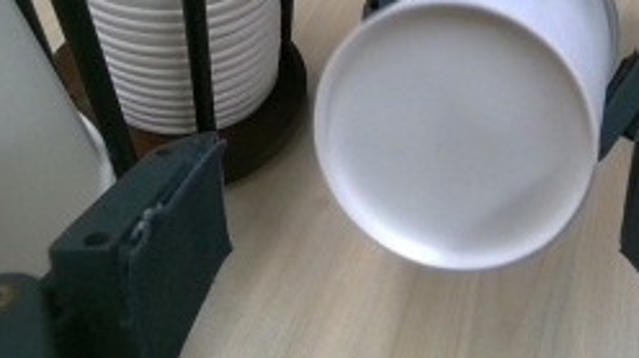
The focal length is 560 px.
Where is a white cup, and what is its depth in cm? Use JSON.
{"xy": [465, 86], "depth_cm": 10.2}
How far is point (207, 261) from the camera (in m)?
0.09
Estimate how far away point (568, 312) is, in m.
0.20
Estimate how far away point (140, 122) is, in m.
0.21
